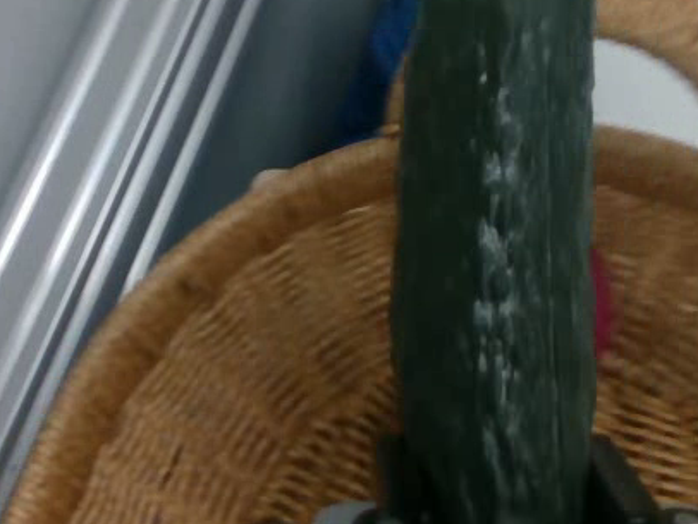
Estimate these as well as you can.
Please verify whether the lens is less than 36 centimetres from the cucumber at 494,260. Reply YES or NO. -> YES
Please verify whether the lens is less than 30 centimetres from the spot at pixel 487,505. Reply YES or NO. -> YES
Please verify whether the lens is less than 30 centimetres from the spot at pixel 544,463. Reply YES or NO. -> YES
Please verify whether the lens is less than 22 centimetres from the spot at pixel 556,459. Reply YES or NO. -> YES
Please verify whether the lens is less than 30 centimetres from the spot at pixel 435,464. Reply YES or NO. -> YES
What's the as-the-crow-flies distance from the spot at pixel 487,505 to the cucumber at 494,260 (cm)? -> 3.5 centimetres
